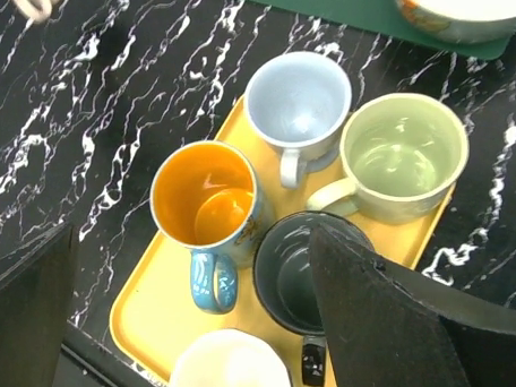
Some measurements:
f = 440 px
The lateral correction needed for the yellow tray at (156, 321) is to the left.
Measured along the approach axis, the fingertips are short of the yellow tray at (156, 321) by 3 inches.
For the fingers to line up with the dark mug at (282, 271), the hand should shift 3 inches right.
